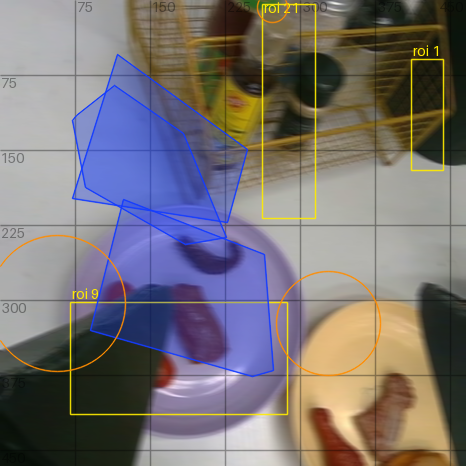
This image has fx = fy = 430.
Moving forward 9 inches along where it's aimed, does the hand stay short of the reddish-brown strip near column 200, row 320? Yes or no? no
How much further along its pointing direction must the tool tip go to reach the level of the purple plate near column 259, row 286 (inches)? 5.9
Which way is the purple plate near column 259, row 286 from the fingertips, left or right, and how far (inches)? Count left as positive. 1.5
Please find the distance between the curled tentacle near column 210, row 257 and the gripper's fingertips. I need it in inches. 10.3
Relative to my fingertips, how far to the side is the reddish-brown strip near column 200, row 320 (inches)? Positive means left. 3.3
